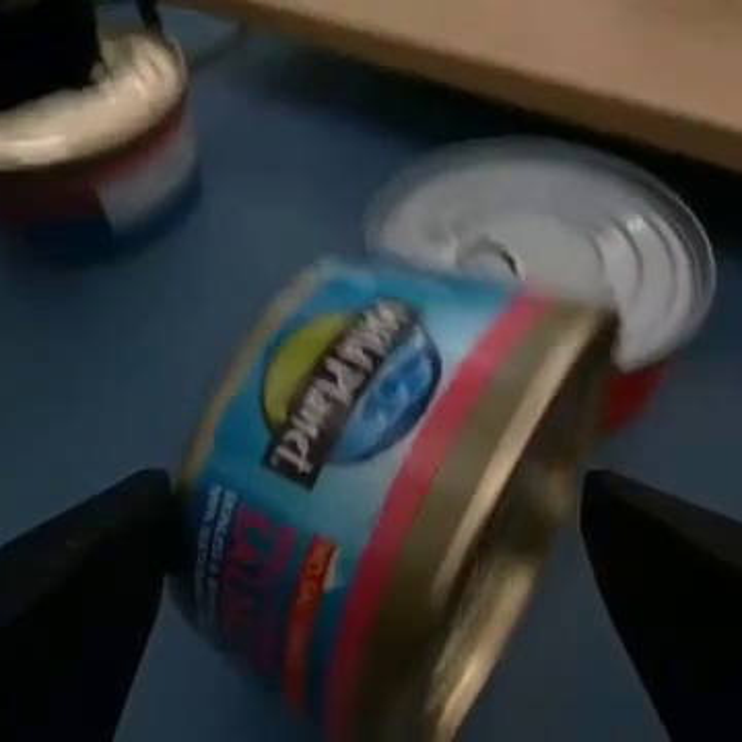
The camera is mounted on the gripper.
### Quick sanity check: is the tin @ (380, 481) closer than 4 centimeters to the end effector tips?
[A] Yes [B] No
A

